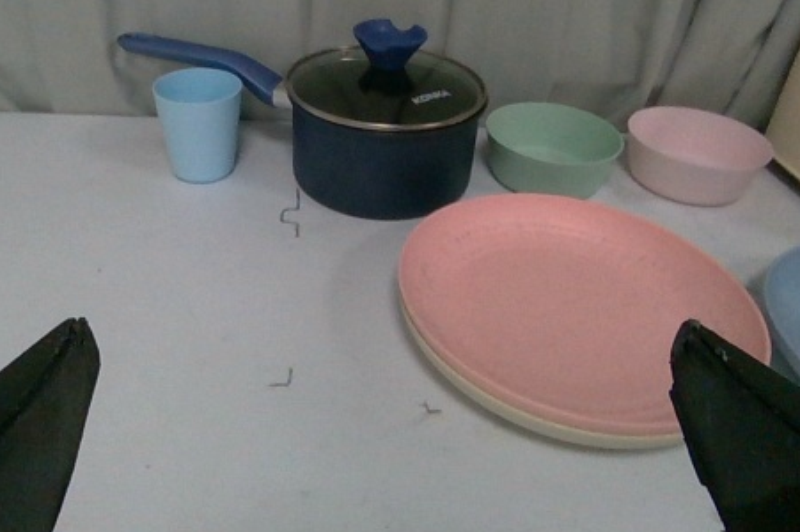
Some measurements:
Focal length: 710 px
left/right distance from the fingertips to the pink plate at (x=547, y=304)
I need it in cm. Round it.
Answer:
Right 16 cm
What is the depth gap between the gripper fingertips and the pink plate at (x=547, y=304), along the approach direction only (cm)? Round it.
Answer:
Around 29 cm
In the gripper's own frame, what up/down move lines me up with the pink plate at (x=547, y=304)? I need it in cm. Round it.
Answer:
Down 24 cm
